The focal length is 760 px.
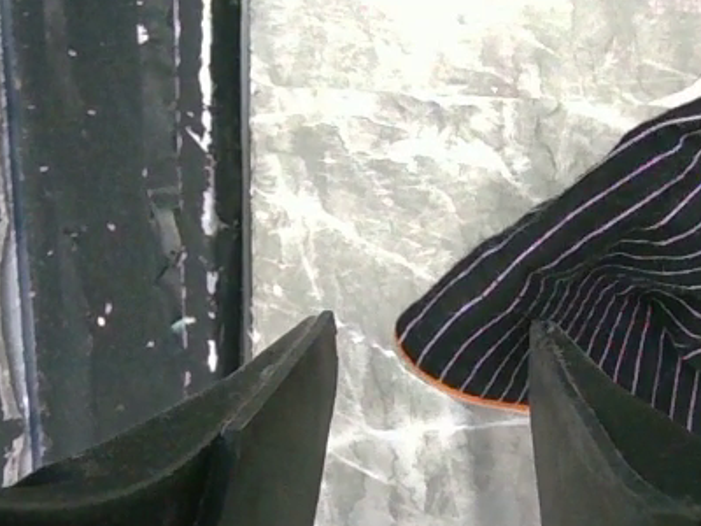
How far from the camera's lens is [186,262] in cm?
21.9

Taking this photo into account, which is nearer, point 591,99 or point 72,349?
point 591,99

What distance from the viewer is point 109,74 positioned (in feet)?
0.701

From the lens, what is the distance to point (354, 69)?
0.190 meters

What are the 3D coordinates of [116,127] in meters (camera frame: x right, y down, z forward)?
(-0.063, -0.037, 0.216)

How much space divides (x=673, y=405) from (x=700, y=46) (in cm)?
8.1

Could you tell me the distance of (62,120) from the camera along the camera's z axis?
22.1 cm

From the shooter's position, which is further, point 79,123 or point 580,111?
point 79,123

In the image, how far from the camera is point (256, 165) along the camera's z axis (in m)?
0.206

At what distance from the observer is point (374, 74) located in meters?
0.189

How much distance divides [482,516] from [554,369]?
10.7 centimetres

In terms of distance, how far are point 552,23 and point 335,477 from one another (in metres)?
0.135

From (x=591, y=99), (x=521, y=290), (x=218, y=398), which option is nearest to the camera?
(x=218, y=398)

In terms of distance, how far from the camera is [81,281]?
0.232 metres

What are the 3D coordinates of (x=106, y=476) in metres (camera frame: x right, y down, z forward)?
(-0.023, 0.020, 0.077)

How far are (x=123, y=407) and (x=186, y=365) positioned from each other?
26mm

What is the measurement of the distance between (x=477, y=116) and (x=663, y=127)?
6.0 centimetres

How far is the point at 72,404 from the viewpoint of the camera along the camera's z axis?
0.242 m

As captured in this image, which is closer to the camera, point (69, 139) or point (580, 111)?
point (580, 111)

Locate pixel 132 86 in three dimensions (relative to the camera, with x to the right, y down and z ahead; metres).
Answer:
(-0.058, -0.047, 0.212)

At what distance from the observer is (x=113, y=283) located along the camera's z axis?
228 mm

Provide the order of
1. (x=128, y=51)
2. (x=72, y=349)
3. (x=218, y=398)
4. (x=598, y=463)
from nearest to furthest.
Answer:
(x=598, y=463) → (x=218, y=398) → (x=128, y=51) → (x=72, y=349)

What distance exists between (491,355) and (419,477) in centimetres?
6.8
